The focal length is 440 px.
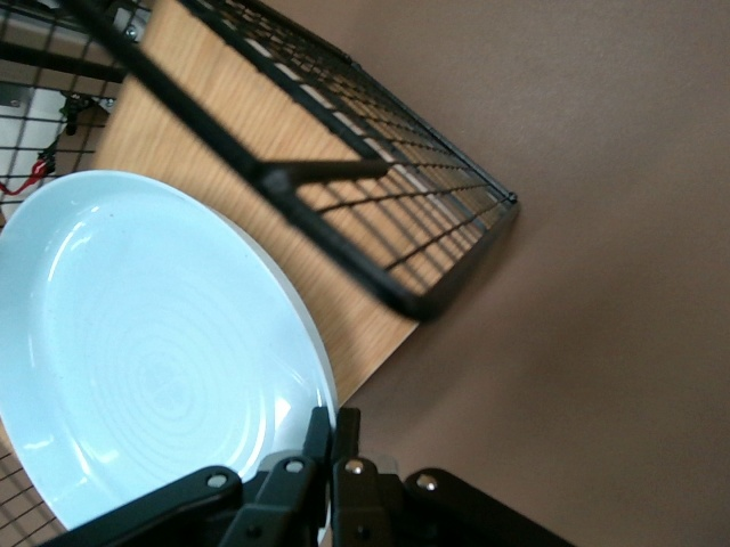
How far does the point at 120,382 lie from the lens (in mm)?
203

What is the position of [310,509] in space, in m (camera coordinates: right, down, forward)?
(-0.014, 0.059, 0.109)

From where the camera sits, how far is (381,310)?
0.527ft

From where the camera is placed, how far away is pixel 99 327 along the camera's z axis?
7.81 inches

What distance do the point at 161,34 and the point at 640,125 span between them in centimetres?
25.4

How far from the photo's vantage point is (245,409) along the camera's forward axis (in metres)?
0.182

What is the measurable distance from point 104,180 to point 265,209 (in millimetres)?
59

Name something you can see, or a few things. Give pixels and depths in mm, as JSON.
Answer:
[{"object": "plate", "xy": [147, 353], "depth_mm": 193}]

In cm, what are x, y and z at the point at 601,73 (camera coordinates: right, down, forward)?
(13.7, -11.8, 25.6)

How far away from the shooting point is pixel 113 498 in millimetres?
211

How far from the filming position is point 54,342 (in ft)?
0.684

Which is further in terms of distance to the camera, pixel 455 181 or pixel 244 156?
pixel 455 181

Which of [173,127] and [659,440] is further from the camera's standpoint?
[659,440]

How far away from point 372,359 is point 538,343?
180mm

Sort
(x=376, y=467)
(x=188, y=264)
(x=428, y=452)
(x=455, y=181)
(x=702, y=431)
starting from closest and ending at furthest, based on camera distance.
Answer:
(x=376, y=467)
(x=188, y=264)
(x=455, y=181)
(x=702, y=431)
(x=428, y=452)

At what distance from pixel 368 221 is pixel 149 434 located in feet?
0.591

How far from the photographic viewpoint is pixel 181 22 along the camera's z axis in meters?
0.163

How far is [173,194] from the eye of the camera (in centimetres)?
15.7
